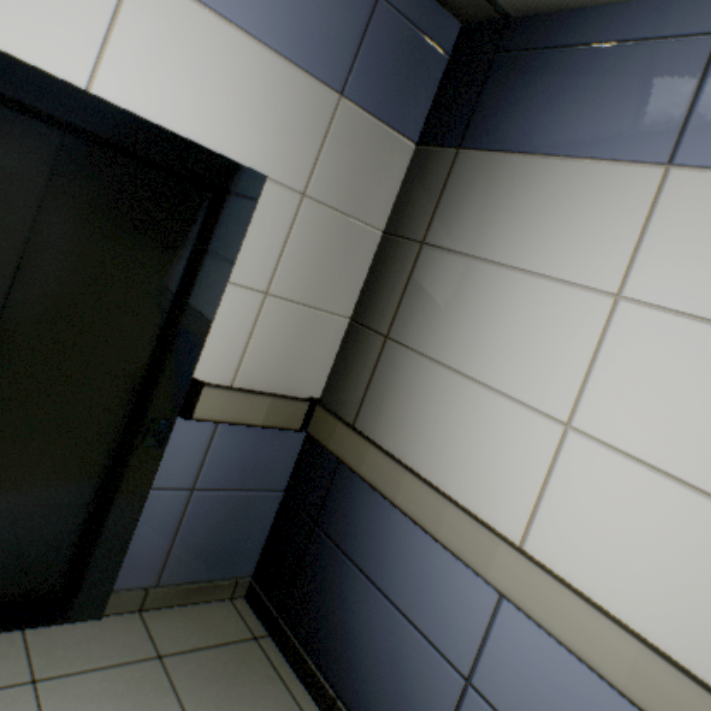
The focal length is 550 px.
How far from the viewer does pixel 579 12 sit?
2238mm

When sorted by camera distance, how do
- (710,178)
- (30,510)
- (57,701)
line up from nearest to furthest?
(710,178) → (57,701) → (30,510)

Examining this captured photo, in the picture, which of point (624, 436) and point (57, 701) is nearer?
point (624, 436)

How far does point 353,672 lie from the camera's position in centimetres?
258

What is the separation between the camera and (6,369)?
2.13m

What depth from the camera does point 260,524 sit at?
310 cm

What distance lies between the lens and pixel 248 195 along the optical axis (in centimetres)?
232

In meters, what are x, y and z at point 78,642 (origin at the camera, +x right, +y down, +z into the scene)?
(-1.16, 1.17, 2.48)

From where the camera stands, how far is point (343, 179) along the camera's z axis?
103 inches

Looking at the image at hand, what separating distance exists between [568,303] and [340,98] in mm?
1387

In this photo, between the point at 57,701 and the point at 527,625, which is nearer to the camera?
the point at 527,625

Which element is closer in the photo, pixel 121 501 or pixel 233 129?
pixel 233 129

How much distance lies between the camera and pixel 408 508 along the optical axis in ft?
7.98

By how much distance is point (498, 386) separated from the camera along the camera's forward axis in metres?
2.27

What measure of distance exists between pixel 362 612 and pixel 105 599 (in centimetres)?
115

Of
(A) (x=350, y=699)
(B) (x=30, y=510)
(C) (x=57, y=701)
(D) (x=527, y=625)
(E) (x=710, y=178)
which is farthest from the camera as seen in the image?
(A) (x=350, y=699)

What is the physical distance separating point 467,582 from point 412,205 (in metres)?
1.72

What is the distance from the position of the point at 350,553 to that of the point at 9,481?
1.49 metres

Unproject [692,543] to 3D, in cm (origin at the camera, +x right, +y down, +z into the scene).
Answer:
(100, 54, 173)

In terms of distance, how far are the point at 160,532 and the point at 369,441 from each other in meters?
1.07

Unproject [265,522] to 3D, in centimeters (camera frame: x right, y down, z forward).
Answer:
(-49, 87, 312)

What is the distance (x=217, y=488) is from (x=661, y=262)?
220 cm

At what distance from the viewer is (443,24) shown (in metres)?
2.66
